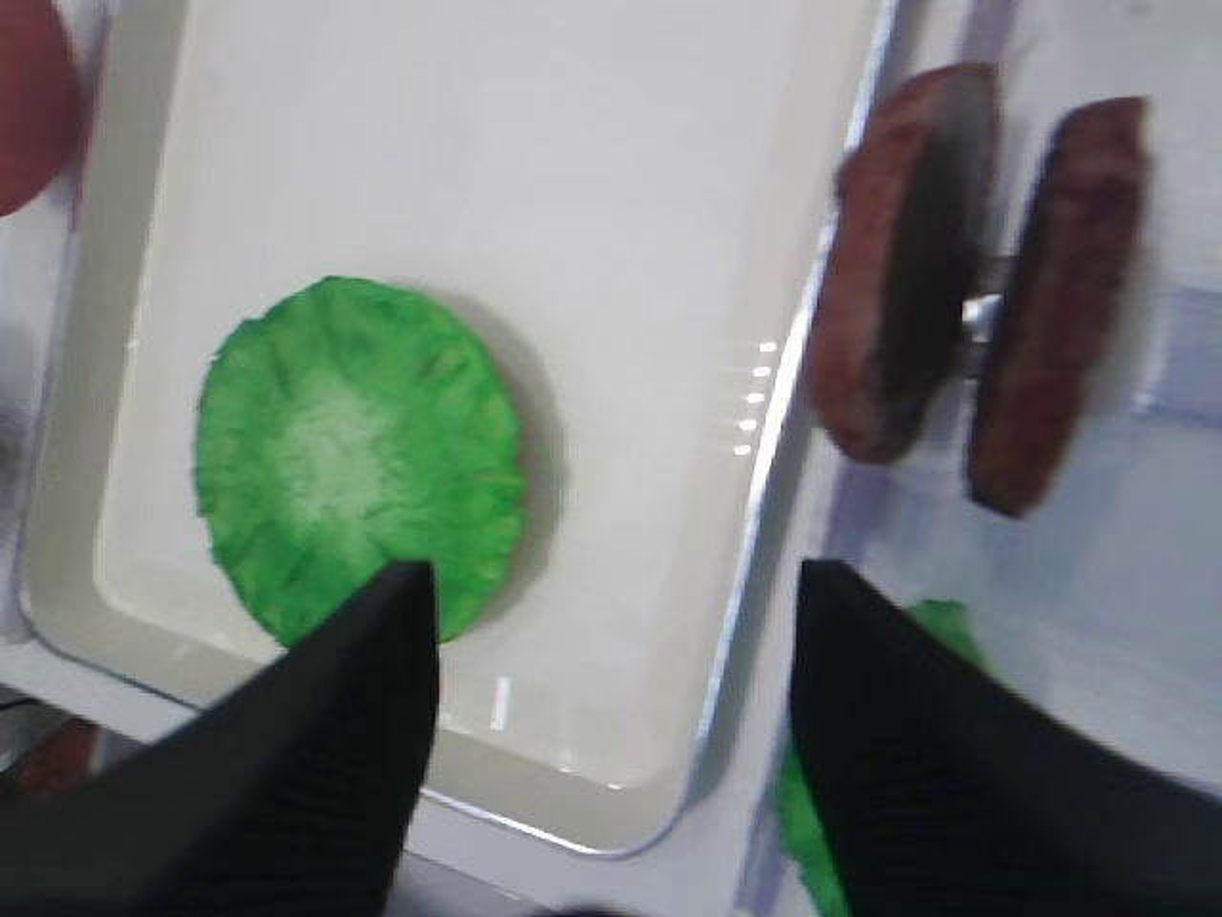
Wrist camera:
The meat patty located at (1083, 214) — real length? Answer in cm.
8.4 centimeters end to end.
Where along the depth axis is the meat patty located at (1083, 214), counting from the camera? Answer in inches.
About 6.4 inches from the camera.
